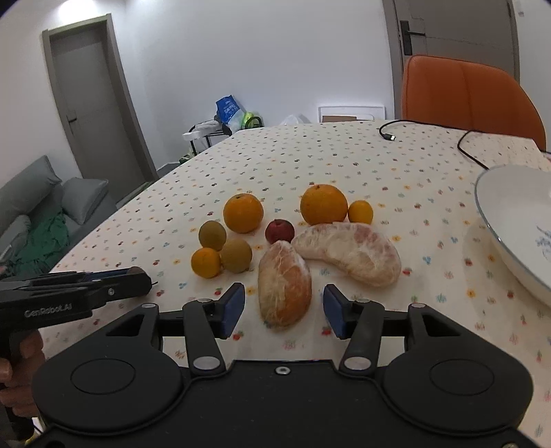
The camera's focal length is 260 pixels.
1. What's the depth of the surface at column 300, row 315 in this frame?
about 15.6 cm
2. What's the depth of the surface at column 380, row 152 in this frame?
about 35.3 cm
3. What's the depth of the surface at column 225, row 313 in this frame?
about 10.0 cm
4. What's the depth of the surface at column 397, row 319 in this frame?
about 8.6 cm
